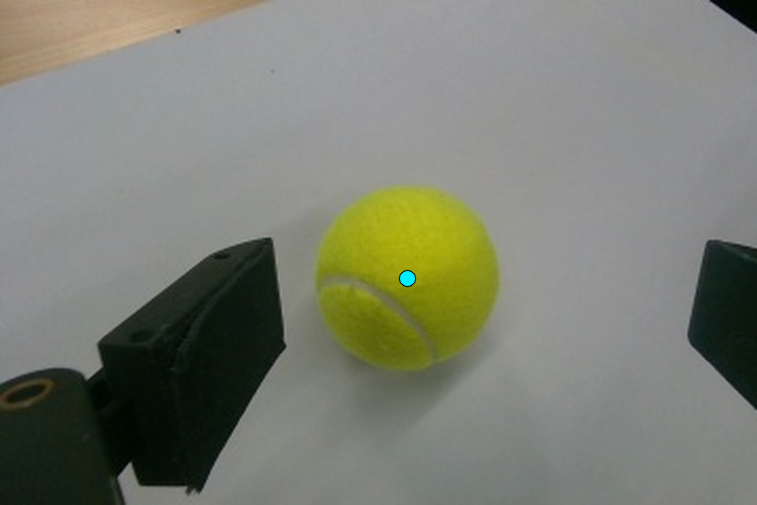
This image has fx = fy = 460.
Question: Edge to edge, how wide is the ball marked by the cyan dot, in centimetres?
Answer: 6.1 centimeters

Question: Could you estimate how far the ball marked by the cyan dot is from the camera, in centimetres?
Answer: 13.8 centimeters

